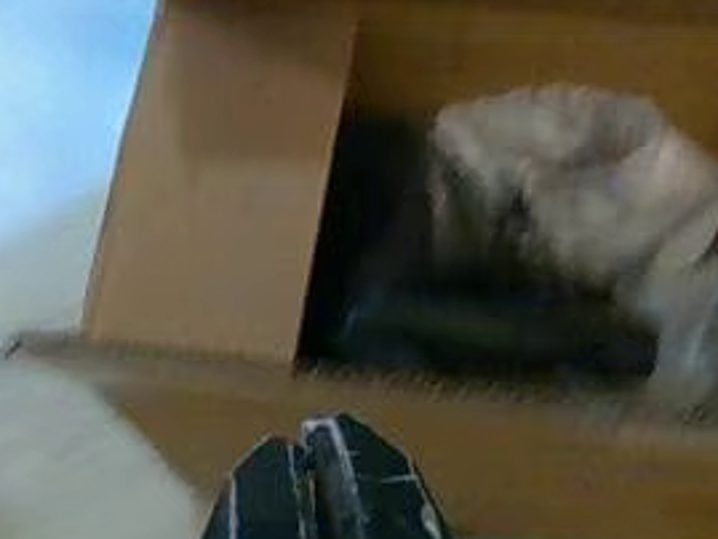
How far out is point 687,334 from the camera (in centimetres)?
55.0

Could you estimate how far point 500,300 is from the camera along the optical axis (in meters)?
0.508

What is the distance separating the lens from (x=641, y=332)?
20.02 inches

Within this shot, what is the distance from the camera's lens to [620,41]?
45.4cm

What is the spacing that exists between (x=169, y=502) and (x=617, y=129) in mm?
383

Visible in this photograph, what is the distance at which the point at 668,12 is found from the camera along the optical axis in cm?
42.7

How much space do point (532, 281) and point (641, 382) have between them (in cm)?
7.2

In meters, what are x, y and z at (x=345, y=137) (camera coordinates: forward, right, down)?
(0.524, -0.007, -0.062)

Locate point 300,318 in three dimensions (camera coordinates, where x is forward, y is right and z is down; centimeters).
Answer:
(41.9, -2.3, 1.9)

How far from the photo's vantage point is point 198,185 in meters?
0.437

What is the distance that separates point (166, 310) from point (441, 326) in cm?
12.4

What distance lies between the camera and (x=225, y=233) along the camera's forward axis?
431mm

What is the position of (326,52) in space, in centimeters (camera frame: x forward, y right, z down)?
(45.1, -1.4, -8.8)

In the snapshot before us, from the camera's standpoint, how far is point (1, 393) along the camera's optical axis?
0.742 metres

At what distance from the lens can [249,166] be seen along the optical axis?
1.441 ft
